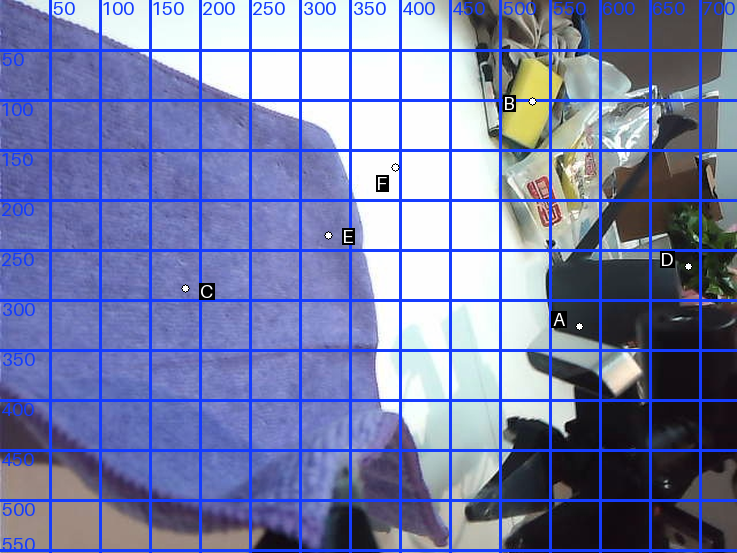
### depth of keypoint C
Approximately 25.5 centimetres.

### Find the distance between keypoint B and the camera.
Approximately 71.8 centimetres.

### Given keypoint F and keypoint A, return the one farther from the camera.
Keypoint A.

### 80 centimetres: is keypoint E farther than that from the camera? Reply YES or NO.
NO.

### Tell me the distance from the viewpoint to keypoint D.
Approximately 132.1 centimetres.

